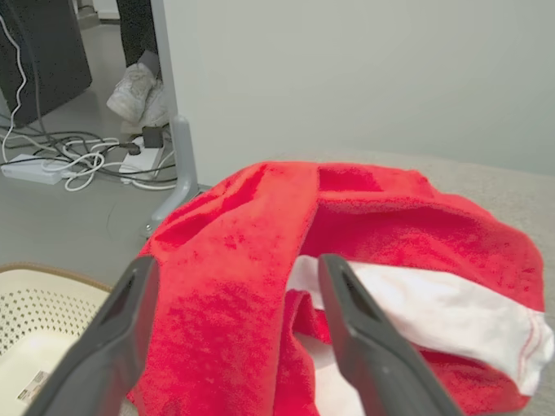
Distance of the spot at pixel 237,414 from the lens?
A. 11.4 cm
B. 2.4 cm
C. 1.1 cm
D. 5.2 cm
A
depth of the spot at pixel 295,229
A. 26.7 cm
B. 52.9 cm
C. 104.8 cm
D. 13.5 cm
D
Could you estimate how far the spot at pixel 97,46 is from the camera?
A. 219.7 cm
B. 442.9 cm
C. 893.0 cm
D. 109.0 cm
A
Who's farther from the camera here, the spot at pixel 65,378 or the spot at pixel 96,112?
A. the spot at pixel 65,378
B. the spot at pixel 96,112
B
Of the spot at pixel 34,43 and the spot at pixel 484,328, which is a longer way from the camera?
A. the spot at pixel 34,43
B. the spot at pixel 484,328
A
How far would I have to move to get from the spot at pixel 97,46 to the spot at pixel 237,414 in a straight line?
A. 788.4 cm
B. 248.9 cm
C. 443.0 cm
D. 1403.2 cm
B
